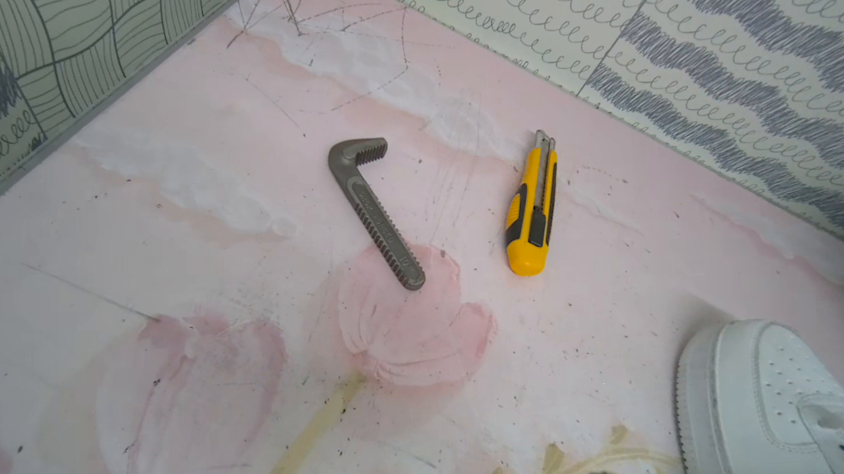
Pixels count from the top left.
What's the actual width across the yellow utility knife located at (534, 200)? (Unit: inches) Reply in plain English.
The yellow utility knife located at (534, 200) is approximately 1.4 inches in width.
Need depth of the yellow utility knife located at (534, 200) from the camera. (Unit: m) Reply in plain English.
Relative to the camera, the yellow utility knife located at (534, 200) sits at a depth of 0.320 metres.
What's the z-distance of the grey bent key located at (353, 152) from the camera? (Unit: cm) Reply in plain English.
The range from the camera to the grey bent key located at (353, 152) is 29.4 centimetres.
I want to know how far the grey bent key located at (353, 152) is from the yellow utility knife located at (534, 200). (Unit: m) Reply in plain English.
The grey bent key located at (353, 152) and the yellow utility knife located at (534, 200) sit about 0.150 metres from each other.
